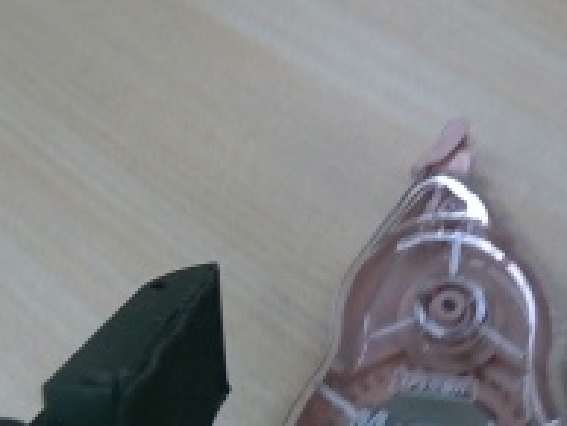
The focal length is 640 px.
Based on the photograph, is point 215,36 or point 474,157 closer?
point 474,157

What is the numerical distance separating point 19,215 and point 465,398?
11.0 centimetres

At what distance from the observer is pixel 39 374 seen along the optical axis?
0.454 ft

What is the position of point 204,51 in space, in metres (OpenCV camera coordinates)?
(-0.019, -0.040, 0.168)

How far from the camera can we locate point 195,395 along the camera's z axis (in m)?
0.08

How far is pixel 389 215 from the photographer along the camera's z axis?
129 mm

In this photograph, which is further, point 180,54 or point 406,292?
point 180,54

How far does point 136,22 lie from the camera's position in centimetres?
17.8

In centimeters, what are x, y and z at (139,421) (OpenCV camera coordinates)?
(-1.5, 2.2, 6.9)

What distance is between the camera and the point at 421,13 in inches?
6.23

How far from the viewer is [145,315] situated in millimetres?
81

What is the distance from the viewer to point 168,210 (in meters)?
0.15

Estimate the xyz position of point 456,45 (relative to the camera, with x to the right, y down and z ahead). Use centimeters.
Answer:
(4.2, -4.0, 15.2)

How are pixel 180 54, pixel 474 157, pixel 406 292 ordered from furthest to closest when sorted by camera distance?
1. pixel 180 54
2. pixel 474 157
3. pixel 406 292

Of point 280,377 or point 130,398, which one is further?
point 280,377

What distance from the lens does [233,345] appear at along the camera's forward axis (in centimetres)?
13.1

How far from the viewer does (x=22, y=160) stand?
16.5cm

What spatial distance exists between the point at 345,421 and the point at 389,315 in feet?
0.07

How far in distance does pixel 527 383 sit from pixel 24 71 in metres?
0.15

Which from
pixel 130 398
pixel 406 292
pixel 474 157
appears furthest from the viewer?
pixel 474 157

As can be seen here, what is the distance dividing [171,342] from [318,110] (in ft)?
0.29

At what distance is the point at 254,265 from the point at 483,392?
5.6 centimetres
